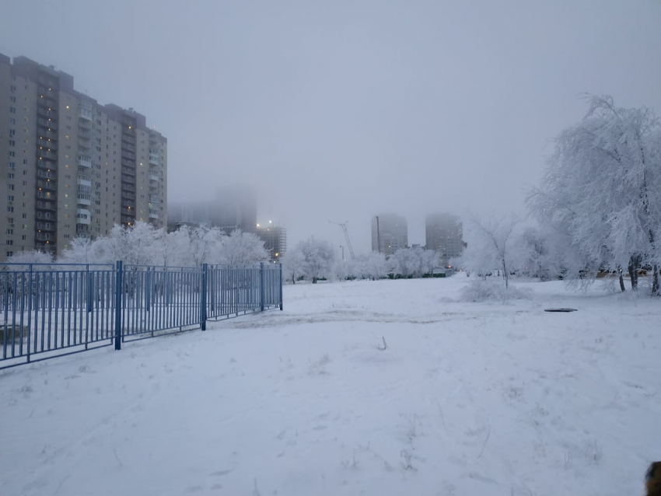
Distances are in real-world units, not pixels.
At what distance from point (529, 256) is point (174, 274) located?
3987 cm

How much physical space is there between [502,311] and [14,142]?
8354 cm

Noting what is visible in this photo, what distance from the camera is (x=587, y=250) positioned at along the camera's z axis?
17.5 metres

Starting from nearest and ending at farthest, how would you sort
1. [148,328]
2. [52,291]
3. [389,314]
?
1. [52,291]
2. [148,328]
3. [389,314]

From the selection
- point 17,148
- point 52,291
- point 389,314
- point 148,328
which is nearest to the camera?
point 52,291

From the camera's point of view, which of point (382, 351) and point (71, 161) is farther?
point (71, 161)

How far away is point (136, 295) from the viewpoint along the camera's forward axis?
999cm

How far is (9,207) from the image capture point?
64062mm

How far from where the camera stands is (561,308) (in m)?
15.0

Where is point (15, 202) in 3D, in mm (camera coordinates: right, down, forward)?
(-54716, -7913, 65375)

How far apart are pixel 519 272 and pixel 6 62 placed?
8830cm

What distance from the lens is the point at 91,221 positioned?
77.8 meters

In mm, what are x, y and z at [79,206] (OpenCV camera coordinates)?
(-50046, -8302, 75000)

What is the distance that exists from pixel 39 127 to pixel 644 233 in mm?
88130

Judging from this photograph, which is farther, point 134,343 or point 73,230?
point 73,230

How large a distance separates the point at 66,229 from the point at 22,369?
255ft

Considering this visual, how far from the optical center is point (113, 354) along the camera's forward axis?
8.80 metres

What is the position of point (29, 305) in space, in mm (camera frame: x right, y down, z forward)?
(-5782, 1100, 7230)

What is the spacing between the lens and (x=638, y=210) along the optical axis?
15789mm

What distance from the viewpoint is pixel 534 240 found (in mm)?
44656

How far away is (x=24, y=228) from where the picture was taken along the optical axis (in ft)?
215

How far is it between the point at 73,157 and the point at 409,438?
90.0 meters

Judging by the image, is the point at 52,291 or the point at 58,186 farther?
the point at 58,186
